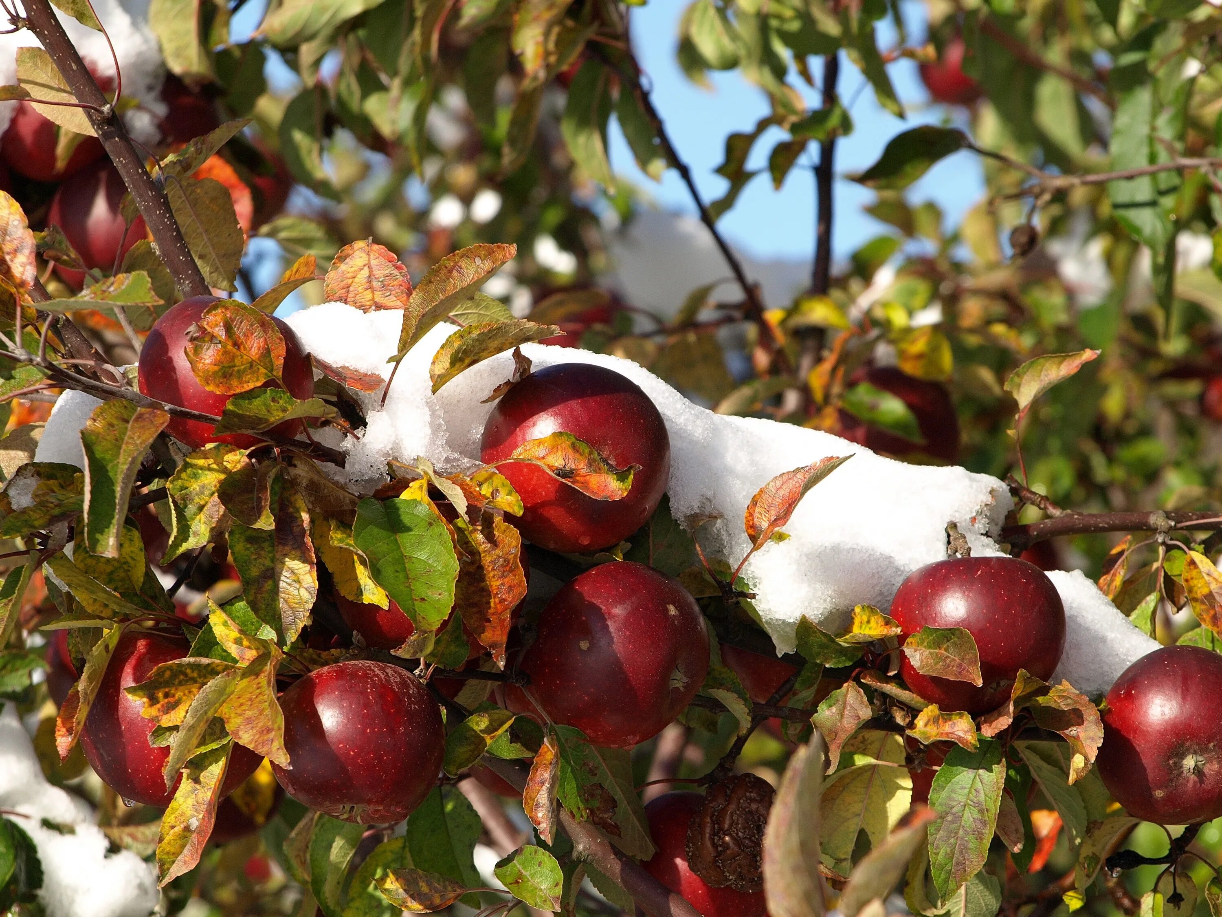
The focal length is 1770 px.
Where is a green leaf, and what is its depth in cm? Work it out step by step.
Pixel: (964, 813)
Edge pixels: (945, 896), (983, 739)
Apparent size = √((983 - 945)² + (896 - 739)²) = 162 px
Physical size ≈ 5.9 cm
Distance from the camera = focal length × physical size / apparent size = 1770 × 5.9 / 162 = 64.5 cm
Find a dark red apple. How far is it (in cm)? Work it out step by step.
Pixel: (617, 654)
Edge pixels: (524, 710), (691, 598)
Apparent size = √((691 - 524)² + (710 - 598)²) = 201 px
Physical size ≈ 7.3 cm
Distance from the camera = focal length × physical size / apparent size = 1770 × 7.3 / 201 = 64.3 cm
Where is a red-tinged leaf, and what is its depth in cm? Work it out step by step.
Pixel: (114, 467)
Edge pixels: (94, 553), (128, 401)
Apparent size = √((128 - 94)² + (553 - 401)²) = 156 px
Physical size ≈ 5.2 cm
Distance from the camera = focal length × physical size / apparent size = 1770 × 5.2 / 156 = 59.0 cm
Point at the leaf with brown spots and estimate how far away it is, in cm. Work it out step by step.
Pixel: (489, 580)
Edge pixels: (486, 514), (497, 664)
Apparent size = √((497 - 486)² + (664 - 514)²) = 150 px
Physical size ≈ 5.3 cm
Distance from the camera = focal length × physical size / apparent size = 1770 × 5.3 / 150 = 62.5 cm
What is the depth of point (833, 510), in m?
0.725
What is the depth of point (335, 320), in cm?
68.9
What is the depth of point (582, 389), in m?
0.663
